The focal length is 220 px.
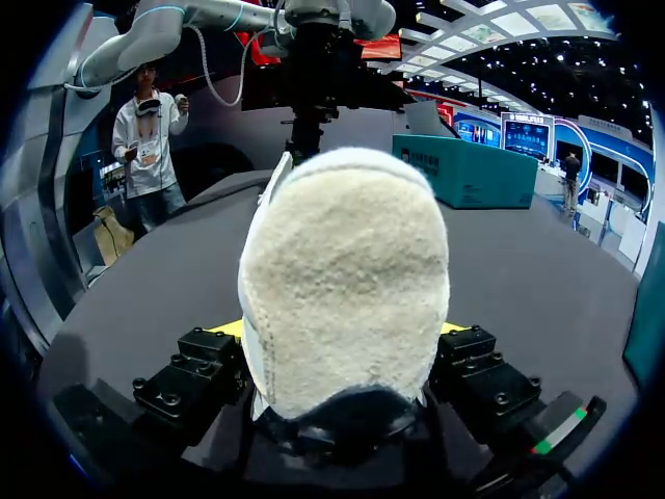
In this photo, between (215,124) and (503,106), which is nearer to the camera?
(215,124)

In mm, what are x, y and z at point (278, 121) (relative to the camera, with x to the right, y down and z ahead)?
(-656, -1337, 2171)

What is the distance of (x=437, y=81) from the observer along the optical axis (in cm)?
401.3

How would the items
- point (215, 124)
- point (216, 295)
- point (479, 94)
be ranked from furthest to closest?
point (479, 94), point (215, 124), point (216, 295)

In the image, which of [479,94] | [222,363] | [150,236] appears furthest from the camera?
[479,94]

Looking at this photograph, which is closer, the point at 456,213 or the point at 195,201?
the point at 456,213

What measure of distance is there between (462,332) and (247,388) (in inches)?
3.74

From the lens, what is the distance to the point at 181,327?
0.452ft

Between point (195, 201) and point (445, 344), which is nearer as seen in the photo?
point (445, 344)

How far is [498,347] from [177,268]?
1.088ft

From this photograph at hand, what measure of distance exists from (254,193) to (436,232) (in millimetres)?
529

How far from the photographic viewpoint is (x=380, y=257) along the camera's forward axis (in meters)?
0.052

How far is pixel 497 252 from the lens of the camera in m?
0.239

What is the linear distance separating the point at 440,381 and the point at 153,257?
35.2cm

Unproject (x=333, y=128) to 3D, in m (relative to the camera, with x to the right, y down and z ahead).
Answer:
(-0.048, -1.267, 2.288)

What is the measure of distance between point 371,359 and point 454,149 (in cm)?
43.3

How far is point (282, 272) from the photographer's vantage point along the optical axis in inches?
2.07

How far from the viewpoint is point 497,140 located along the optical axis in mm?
4264

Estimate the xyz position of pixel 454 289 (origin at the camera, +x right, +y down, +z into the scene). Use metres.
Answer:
(0.110, 0.047, 0.182)

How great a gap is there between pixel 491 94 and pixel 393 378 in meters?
7.074

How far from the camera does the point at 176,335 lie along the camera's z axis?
0.426 feet

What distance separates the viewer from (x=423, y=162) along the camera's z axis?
1.618 feet

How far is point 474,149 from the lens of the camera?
1.117 feet
